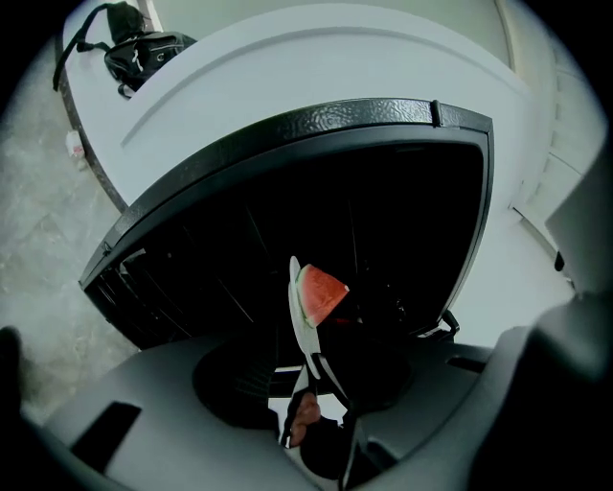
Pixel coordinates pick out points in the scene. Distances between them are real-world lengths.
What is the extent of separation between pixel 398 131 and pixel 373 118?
0.02 meters

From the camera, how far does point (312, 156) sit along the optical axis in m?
0.09

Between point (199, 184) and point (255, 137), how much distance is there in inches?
2.12

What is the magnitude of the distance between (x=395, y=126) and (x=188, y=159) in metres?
0.15

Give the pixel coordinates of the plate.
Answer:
(297, 308)

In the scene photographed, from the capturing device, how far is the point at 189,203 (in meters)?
0.10

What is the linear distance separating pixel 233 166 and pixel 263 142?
0.03 meters

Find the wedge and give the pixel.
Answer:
[320, 292]

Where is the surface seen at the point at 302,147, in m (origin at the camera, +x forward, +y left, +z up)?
(0.084, 0.004, 0.065)

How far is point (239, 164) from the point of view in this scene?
8.6cm

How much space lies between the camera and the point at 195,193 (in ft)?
0.30

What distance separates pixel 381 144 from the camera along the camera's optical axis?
3.25 inches

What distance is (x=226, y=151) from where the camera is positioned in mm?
81

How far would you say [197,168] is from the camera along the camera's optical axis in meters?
0.08

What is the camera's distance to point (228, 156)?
0.271ft

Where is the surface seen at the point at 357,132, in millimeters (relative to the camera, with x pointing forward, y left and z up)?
(79, -33, 75)
